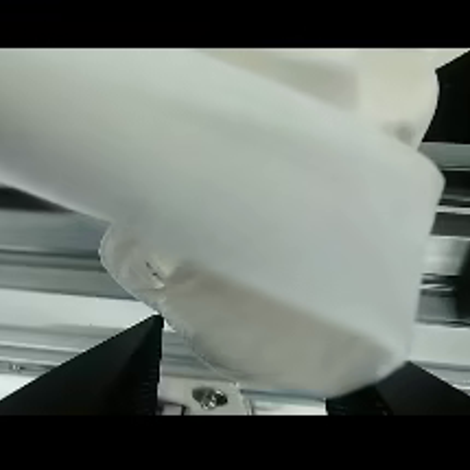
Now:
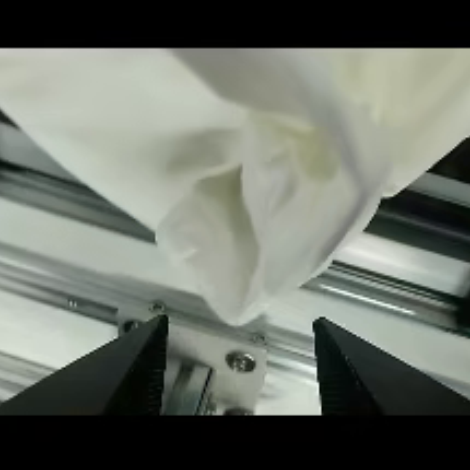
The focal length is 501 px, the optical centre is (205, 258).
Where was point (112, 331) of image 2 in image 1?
hidden
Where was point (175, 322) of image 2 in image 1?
hidden
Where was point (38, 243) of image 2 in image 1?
out of view
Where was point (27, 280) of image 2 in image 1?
out of view
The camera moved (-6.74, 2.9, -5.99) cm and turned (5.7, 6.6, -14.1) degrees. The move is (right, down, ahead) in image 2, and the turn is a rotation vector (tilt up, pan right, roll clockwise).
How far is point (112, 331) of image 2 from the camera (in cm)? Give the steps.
Same point in image 1: hidden, so can't triangulate
Estimated depth ≈ 35.9 cm
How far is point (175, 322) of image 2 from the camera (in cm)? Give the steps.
Same point in image 1: hidden, so can't triangulate
Estimated depth ≈ 32.0 cm
